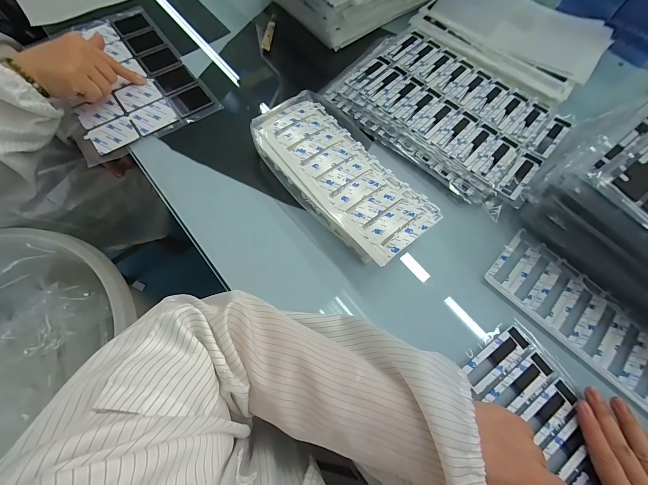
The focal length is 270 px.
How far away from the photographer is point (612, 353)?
303 millimetres

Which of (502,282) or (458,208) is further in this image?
(458,208)

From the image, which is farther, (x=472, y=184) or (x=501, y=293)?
(x=472, y=184)

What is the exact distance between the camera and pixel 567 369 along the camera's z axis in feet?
0.98

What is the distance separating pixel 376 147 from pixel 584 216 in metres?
0.26

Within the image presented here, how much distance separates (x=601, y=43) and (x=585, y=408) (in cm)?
57.8

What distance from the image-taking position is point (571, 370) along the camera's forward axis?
0.982ft

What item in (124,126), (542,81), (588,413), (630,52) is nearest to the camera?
(588,413)

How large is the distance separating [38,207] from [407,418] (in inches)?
29.21

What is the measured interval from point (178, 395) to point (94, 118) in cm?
42.0

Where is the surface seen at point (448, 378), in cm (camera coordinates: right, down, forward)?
(10.3, 11.3, 22.7)

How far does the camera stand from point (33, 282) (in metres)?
0.58

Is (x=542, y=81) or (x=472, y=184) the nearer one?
(x=472, y=184)

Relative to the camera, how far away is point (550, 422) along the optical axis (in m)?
0.28

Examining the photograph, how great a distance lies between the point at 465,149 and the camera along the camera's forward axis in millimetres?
379

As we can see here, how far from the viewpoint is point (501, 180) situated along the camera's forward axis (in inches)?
14.27

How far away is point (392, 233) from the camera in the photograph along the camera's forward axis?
1.003 ft

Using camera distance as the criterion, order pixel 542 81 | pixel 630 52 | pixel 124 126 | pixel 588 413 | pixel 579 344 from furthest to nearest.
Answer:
pixel 630 52, pixel 542 81, pixel 124 126, pixel 579 344, pixel 588 413

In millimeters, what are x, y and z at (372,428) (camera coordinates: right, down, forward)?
(38, 144, 211)

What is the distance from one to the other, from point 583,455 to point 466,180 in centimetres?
31.3

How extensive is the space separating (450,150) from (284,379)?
35.3cm

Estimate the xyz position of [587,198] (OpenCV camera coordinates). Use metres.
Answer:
(0.279, -0.047, 0.291)

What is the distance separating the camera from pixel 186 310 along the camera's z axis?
22.1 centimetres
